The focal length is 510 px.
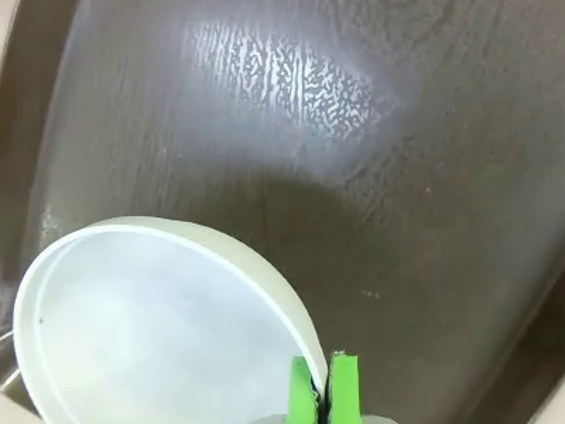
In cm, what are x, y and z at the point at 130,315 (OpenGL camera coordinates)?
(-5.2, -3.5, -16.7)

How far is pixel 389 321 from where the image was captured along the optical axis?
0.739ft

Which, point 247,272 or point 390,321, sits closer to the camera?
point 247,272

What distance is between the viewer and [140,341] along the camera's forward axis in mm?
170

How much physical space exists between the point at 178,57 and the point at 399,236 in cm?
12.2

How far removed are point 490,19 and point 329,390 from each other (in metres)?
0.152

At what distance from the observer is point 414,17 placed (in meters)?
0.188

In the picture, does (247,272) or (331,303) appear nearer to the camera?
(247,272)

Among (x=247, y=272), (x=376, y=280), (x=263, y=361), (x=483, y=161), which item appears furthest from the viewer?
(x=376, y=280)

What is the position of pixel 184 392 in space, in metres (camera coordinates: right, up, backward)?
(-0.036, -0.064, -0.173)

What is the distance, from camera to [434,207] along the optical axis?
0.207 meters

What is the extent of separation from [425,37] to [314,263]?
107mm

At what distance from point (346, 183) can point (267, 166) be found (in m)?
0.034

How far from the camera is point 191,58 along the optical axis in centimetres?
21.0

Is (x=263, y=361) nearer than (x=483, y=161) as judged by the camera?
Yes

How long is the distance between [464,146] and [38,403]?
0.191m

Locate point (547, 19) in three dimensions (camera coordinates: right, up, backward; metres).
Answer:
(0.104, 0.079, -0.176)

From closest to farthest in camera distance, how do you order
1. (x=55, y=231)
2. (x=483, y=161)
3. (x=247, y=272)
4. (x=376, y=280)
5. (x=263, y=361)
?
(x=247, y=272) < (x=263, y=361) < (x=483, y=161) < (x=376, y=280) < (x=55, y=231)

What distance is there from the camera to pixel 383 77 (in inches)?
7.75

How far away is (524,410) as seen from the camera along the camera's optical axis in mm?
202

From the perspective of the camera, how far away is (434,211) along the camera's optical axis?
207 millimetres

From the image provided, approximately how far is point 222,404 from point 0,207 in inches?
6.18

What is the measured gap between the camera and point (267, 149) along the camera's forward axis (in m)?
0.214
